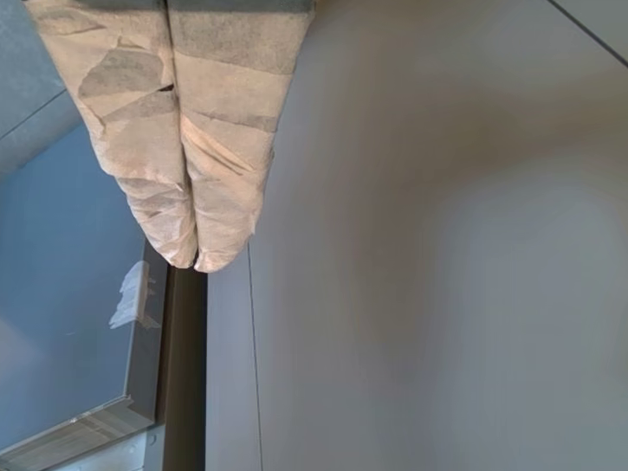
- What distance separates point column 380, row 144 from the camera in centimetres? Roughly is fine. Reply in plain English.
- Maybe 72 cm.
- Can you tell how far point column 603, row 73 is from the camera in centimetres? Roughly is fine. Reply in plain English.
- Maybe 60 cm.
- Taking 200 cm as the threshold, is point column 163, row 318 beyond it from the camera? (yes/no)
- No.
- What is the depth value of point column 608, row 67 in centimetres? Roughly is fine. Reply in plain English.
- Around 60 cm.
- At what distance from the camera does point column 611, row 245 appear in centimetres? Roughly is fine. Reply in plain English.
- Roughly 48 cm from the viewpoint.
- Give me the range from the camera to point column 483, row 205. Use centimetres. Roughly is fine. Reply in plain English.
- I'd say 58 cm.
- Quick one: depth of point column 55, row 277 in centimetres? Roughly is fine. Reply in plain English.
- The depth is 79 cm.
